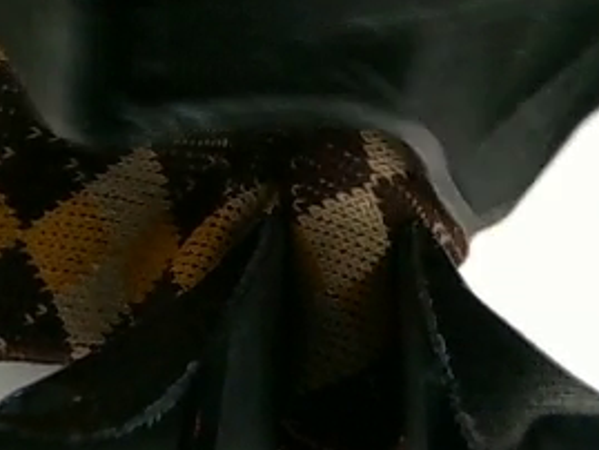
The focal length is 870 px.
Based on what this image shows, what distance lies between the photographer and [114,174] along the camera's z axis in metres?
0.147

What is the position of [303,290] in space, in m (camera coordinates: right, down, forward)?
(0.001, 0.008, 0.109)

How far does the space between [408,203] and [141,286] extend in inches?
1.84

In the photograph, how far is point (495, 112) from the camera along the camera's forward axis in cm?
10.9

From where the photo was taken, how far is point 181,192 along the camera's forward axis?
6.02 inches

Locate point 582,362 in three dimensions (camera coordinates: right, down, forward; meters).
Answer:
(0.070, 0.034, 0.214)

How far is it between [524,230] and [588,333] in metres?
0.033

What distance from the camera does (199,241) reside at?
0.489ft

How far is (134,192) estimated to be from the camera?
14.9 cm

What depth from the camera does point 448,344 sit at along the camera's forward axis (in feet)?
0.298

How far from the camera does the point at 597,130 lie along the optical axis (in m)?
0.224

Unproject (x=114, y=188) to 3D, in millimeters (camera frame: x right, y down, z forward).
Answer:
(-30, -6, 147)

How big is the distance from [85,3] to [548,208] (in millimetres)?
176

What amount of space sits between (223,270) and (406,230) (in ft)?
0.102

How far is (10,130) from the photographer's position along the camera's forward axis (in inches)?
5.50

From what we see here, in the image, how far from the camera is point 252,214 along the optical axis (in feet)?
0.477

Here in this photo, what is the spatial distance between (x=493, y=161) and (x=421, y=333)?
0.119 ft
